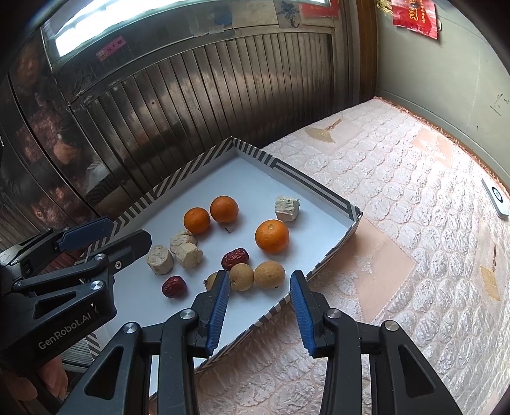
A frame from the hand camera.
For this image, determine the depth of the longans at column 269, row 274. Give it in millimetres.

The camera is 170 mm from the longans at column 269, row 274.

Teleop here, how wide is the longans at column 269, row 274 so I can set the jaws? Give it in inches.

I'd say 1.1 in.

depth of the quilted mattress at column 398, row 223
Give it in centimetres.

Somewhere near 19.7 cm.

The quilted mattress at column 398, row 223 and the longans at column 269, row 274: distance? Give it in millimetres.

The distance is about 172 mm.

